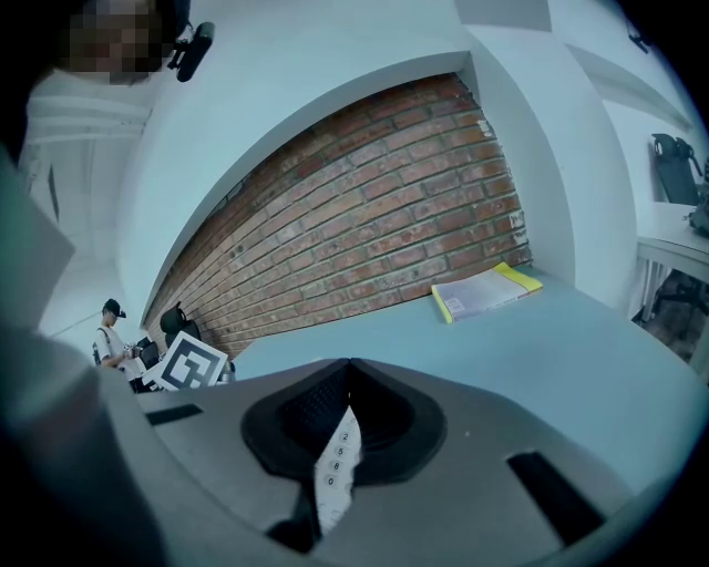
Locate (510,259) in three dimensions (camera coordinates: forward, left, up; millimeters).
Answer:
(426, -506, 63)

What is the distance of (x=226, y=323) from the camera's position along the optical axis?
0.861m

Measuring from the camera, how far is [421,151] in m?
0.406

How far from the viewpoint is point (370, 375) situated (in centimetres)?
8.0

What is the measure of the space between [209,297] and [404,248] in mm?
1115

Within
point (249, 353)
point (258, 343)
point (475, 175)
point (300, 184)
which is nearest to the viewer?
point (475, 175)

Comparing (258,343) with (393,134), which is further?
(258,343)

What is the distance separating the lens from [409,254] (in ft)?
1.667

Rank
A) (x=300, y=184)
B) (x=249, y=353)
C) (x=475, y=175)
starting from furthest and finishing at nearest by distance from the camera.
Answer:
1. (x=249, y=353)
2. (x=300, y=184)
3. (x=475, y=175)

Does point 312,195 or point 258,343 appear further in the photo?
point 258,343

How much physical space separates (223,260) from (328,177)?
2.175 ft

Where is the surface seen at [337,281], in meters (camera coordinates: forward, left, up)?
(0.595, 0.060, -0.009)

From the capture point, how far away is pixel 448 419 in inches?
1.65

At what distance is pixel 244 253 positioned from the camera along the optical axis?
66.6 centimetres

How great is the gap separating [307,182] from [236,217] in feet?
1.244

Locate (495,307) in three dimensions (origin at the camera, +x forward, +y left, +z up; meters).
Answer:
(0.313, -0.323, -0.064)

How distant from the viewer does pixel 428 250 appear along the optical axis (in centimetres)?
49.1

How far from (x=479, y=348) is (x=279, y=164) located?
0.787 metres

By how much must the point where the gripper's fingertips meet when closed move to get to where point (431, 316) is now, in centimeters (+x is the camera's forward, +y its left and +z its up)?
(31.1, -21.3, -4.6)

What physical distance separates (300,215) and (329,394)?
0.584 m

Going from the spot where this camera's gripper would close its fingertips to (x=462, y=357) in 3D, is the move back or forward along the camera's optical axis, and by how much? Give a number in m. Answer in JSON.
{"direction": "forward", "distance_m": 0.151}

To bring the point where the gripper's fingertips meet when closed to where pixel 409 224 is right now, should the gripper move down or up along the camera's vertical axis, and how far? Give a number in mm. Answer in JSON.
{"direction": "up", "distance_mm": 220}

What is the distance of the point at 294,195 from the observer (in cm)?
53.9

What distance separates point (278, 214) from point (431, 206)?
53.0cm

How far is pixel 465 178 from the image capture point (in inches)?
15.69

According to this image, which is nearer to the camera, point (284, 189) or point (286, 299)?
point (284, 189)

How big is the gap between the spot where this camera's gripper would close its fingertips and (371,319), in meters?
0.449
